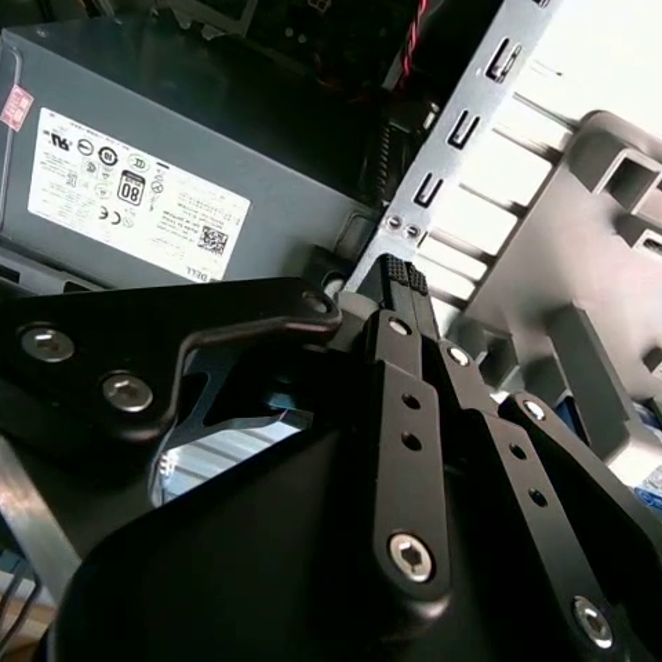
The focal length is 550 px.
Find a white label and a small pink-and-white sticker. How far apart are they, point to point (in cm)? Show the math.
White label: pixel (97, 186), depth ≈ 20.1 cm
Small pink-and-white sticker: pixel (17, 106), depth ≈ 18.7 cm
Difference across the image ≈ 3.2 cm
Depth difference = 20.1 - 18.7 = 1.4 cm
Distance = sqrt(difference across the image^2 + depth difference^2) = sqrt(3.2^2 + 1.4^2) = 3.5 cm
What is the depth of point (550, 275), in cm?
37.8
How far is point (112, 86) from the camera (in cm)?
18.2
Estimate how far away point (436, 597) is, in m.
0.061
